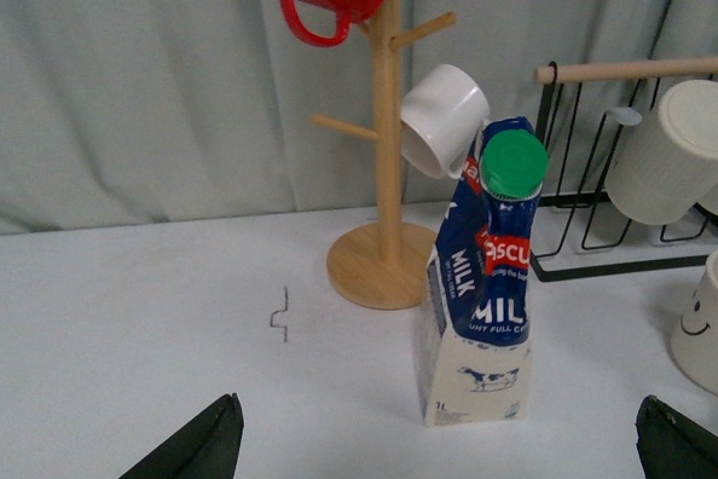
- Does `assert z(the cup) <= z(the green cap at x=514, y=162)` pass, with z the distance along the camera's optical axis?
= no
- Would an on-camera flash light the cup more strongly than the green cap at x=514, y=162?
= no
